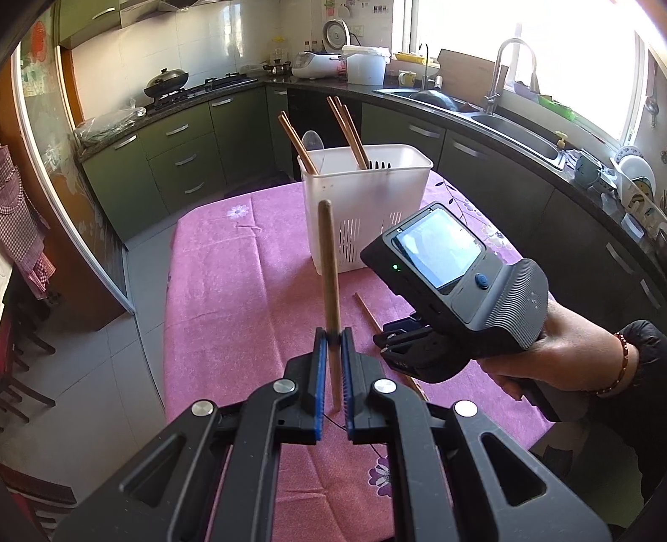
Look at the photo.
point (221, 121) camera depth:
53.4 inches
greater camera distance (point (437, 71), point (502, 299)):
Point (437, 71)
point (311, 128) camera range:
50.8 inches
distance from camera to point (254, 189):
69.5 inches
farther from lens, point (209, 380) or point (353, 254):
Point (353, 254)
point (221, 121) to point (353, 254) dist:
61.9 inches
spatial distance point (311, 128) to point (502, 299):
56.4 inches
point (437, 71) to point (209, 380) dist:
61.4 inches
